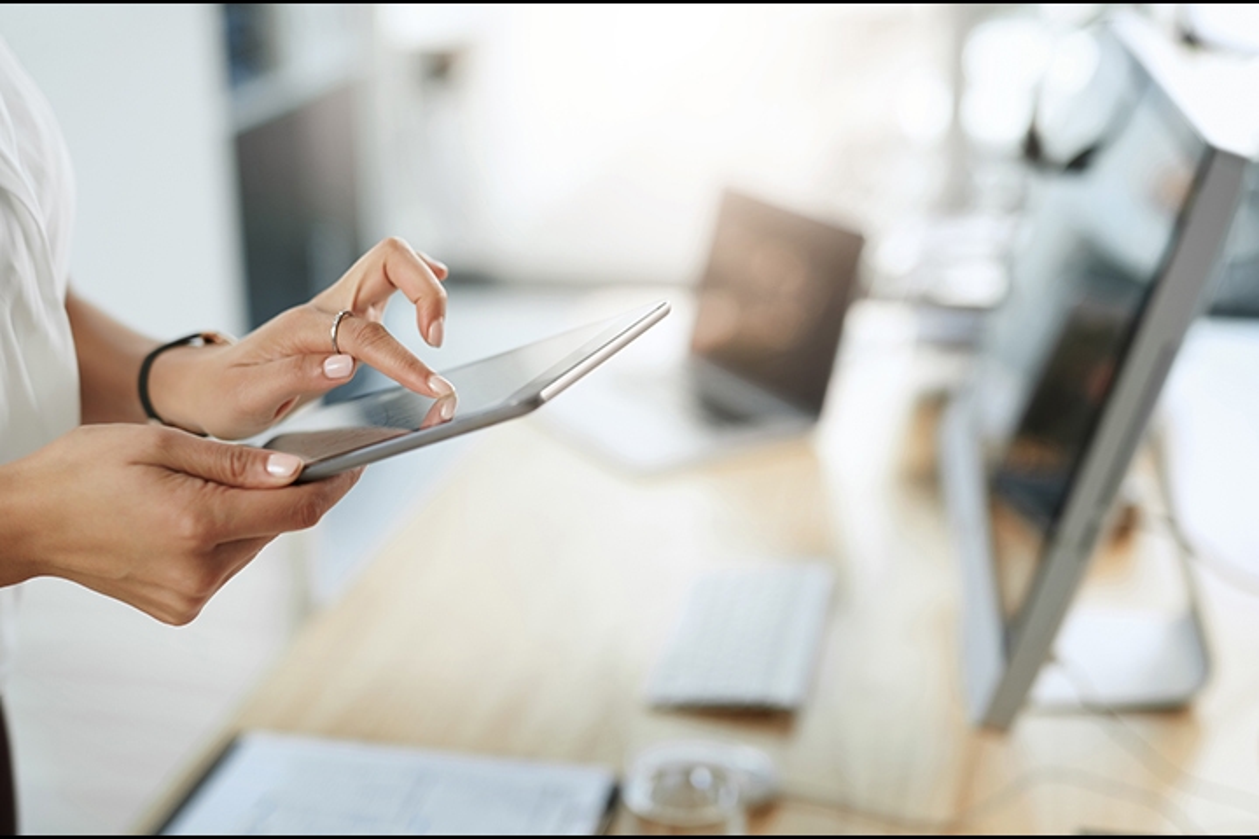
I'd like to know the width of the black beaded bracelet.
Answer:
6.0 cm
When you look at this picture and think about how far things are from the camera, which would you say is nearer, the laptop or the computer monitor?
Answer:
the computer monitor
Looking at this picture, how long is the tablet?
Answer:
22.1 cm
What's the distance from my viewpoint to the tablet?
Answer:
88.0 cm
